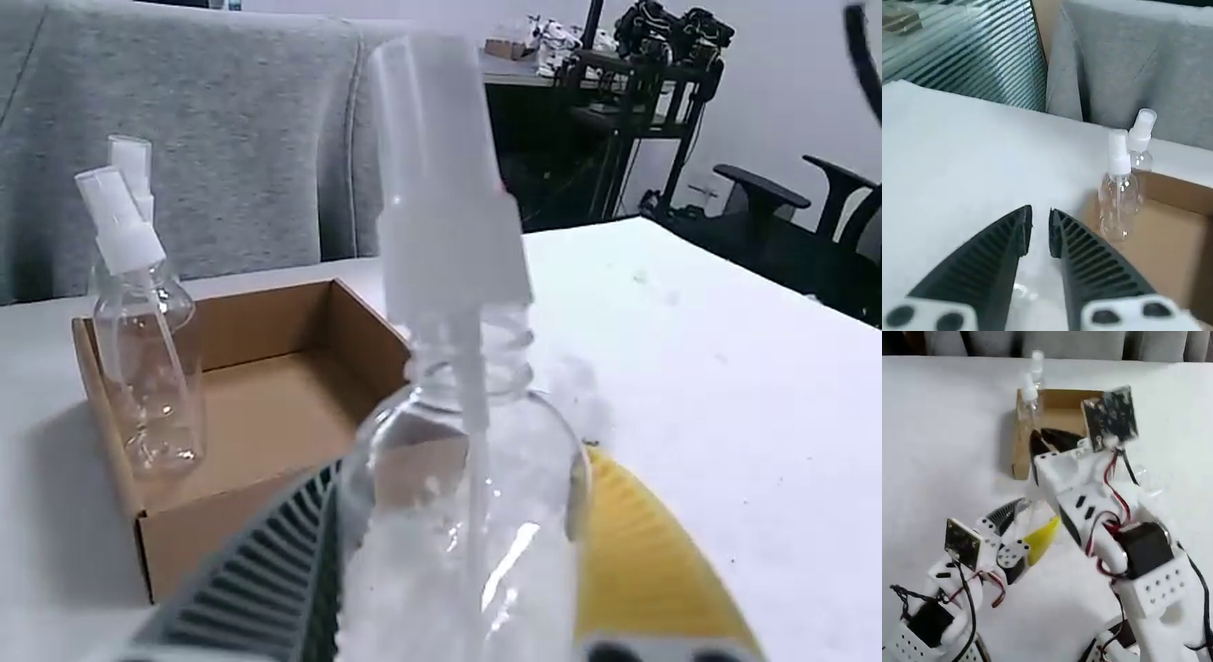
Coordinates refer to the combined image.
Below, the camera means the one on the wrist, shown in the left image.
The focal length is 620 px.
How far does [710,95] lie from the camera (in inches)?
74.10

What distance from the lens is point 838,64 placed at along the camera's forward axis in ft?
6.76

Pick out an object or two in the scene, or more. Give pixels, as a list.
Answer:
- cardboard box (221, 529)
- clear bottle (460, 469)

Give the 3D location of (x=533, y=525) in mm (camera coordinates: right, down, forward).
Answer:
(18, 39, 125)

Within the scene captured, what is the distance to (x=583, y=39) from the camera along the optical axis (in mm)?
1907

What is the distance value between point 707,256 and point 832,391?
256 mm

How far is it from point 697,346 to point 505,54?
1.92m

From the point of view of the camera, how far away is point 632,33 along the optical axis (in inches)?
70.01

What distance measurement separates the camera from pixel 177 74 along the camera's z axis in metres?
0.39

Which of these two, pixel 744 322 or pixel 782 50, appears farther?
pixel 782 50

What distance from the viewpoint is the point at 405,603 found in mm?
124

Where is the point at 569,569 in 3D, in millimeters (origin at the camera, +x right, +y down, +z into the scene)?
(25, 47, 122)

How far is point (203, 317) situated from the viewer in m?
0.37

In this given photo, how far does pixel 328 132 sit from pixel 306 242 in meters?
0.09

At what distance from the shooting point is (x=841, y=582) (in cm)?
30.4

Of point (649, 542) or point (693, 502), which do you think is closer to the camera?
point (649, 542)

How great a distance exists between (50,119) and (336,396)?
23.6 centimetres

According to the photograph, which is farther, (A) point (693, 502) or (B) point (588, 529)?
(A) point (693, 502)
